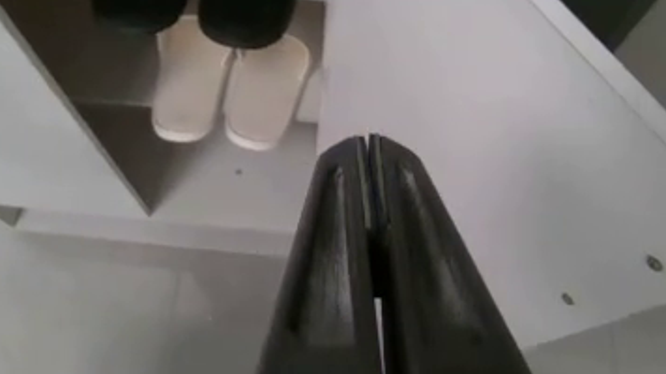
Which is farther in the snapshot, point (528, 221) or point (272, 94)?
point (272, 94)

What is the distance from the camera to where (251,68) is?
672 millimetres

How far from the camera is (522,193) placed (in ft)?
0.97

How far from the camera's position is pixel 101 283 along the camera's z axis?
0.97 metres

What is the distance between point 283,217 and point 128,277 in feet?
0.94

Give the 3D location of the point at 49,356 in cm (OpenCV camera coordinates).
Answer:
(-44.3, 26.5, 94.3)

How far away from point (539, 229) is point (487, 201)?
0.126ft

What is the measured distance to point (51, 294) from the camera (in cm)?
96.9

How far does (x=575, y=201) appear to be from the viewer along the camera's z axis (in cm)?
26.4

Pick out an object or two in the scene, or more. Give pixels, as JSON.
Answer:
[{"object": "open door", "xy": [515, 137]}]

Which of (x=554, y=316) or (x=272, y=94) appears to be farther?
(x=272, y=94)

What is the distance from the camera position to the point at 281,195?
2.958 ft

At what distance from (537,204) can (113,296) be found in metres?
0.83

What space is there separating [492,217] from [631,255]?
0.299 feet

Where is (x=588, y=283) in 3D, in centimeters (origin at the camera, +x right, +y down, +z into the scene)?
(12.1, 4.6, 29.1)

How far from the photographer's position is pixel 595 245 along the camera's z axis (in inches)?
10.63

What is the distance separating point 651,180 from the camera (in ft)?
0.72
